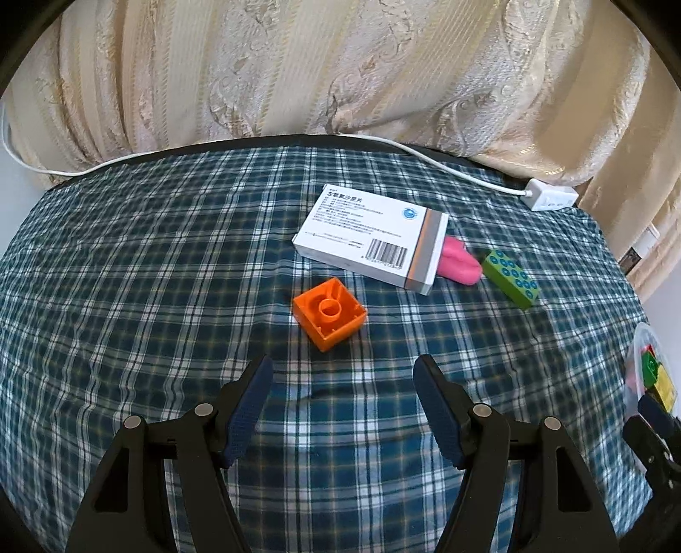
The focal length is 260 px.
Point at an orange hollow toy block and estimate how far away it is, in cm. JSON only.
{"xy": [330, 314], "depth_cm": 15.5}
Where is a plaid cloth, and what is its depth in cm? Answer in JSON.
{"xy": [145, 281], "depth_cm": 16.9}
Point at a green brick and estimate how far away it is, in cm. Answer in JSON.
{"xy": [500, 267], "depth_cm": 20.2}
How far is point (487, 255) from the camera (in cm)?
23.0
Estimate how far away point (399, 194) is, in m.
0.271
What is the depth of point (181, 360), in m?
0.138
